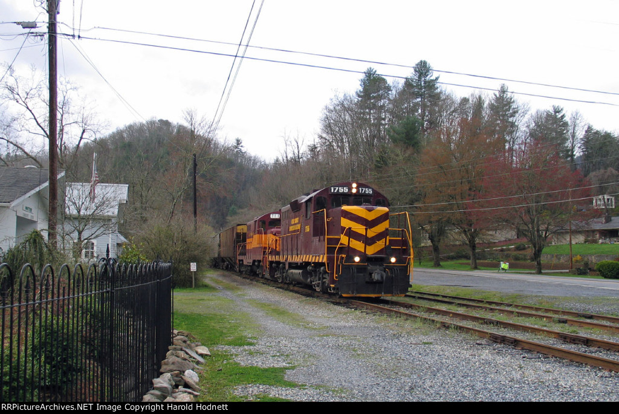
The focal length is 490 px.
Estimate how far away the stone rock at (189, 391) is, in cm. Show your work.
Edge pixels: (178, 388), (199, 394)
Real span ~ 27.7 cm
Apparent span = sqrt((199 - 178)**2 + (394 - 388)**2) = 22 px
Distance = focal length * real span / apparent span = 490 * 27.7 / 22 = 617.0 cm
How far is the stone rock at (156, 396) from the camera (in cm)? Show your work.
Edge pixels: (146, 393), (166, 397)
Real span ~ 24.3 cm
Apparent span = sqrt((166 - 146)**2 + (397 - 393)**2) = 20 px
Distance = focal length * real span / apparent span = 490 * 24.3 / 20 = 595.4 cm
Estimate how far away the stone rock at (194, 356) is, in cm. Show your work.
Edge pixels: (182, 346), (204, 363)
Real span ~ 46.1 cm
Apparent span = sqrt((204 - 182)**2 + (363 - 346)**2) = 28 px
Distance = focal length * real span / apparent span = 490 * 46.1 / 28 = 806.8 cm
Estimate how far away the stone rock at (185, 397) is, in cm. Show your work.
Edge pixels: (174, 396), (194, 397)
Real span ~ 24.4 cm
Apparent span = sqrt((194 - 174)**2 + (397 - 396)**2) = 20 px
Distance = focal length * real span / apparent span = 490 * 24.4 / 20 = 597.8 cm
